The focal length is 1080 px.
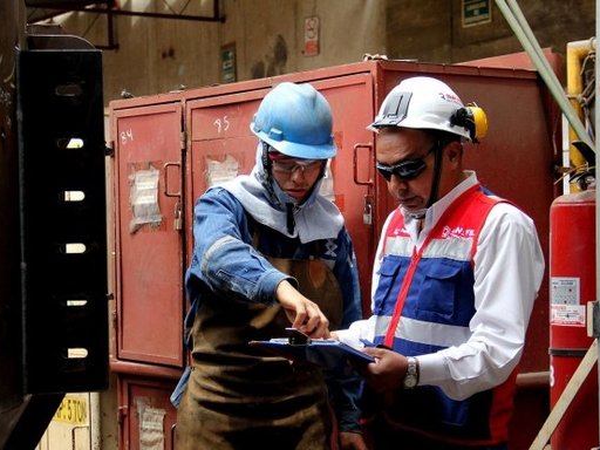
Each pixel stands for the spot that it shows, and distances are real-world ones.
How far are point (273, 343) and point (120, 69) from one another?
1334cm

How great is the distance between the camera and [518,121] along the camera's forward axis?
4.59 meters

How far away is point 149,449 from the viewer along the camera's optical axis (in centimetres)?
545

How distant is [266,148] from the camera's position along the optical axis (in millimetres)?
3689

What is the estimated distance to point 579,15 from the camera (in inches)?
352

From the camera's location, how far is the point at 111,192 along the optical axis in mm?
5879

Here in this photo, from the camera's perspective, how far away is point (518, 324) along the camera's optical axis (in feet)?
9.99

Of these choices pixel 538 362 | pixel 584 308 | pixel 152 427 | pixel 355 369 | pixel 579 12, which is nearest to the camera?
pixel 355 369

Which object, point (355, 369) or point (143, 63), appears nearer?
point (355, 369)

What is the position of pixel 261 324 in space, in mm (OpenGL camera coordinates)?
(-124, -323, -3517)

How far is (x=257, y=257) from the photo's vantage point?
3.33m

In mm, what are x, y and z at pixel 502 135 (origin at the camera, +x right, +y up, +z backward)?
(851, 378, -4522)

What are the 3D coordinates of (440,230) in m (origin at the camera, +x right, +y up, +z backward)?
(0.43, -0.02, -3.29)

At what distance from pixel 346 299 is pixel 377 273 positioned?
30 centimetres

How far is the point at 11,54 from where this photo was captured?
6.76 feet

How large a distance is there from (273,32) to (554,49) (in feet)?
14.4

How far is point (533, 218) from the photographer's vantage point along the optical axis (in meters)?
4.65

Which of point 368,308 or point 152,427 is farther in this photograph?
point 152,427

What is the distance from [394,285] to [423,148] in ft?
1.45

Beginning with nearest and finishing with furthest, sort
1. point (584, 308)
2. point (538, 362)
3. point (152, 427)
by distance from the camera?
1. point (584, 308)
2. point (538, 362)
3. point (152, 427)

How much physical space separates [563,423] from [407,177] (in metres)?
1.13

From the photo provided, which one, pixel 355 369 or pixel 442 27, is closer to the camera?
pixel 355 369

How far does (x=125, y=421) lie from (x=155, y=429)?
271 millimetres
